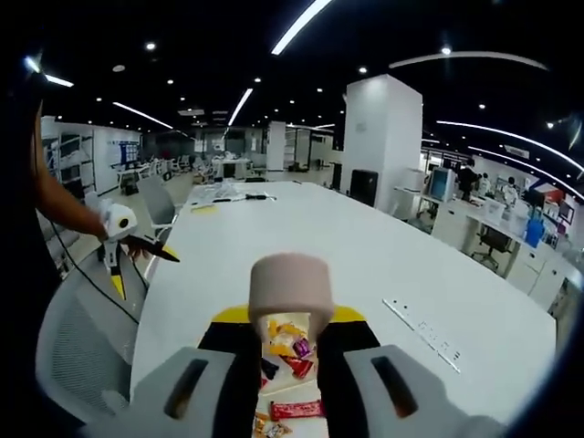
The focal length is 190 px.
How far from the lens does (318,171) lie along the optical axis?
6.034 m

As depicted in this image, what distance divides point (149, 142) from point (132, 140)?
2.541 feet

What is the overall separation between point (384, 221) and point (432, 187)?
1639 mm

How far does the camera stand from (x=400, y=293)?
0.445 meters

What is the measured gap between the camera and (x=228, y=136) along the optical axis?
6086 mm

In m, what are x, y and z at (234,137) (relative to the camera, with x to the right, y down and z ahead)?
(-1.954, -2.958, 6.152)

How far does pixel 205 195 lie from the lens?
1265mm

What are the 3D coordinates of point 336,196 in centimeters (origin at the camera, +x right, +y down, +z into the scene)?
(36.1, -19.2, 146.3)

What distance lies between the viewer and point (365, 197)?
273.5 cm

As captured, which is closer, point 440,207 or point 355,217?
point 355,217

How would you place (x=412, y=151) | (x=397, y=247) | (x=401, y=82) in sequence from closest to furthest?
(x=397, y=247)
(x=401, y=82)
(x=412, y=151)

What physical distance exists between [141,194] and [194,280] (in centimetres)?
115.8

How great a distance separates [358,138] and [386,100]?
2.868 feet

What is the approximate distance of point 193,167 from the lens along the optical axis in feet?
20.884

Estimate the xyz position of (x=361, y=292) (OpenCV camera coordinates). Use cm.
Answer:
(18.9, 18.7, 46.0)

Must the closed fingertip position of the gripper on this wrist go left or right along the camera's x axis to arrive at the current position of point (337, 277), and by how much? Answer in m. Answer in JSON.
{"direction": "right", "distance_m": 0.123}

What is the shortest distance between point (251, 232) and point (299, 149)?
583.3 cm

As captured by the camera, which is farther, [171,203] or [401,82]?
[401,82]

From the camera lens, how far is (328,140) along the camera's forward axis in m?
5.715

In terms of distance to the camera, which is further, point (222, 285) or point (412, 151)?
point (412, 151)

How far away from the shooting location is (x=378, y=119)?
246.9 centimetres

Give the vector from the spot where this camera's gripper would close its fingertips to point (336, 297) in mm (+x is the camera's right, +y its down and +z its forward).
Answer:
(104, 132, 318)

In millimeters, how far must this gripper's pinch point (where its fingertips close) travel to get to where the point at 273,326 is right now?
254

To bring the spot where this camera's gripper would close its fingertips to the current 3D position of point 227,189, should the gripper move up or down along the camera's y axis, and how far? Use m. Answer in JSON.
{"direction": "up", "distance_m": 0.299}

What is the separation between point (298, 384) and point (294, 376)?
0.092 ft

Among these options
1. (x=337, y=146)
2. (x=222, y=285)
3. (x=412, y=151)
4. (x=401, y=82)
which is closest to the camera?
(x=222, y=285)

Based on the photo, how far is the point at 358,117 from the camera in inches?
112.39
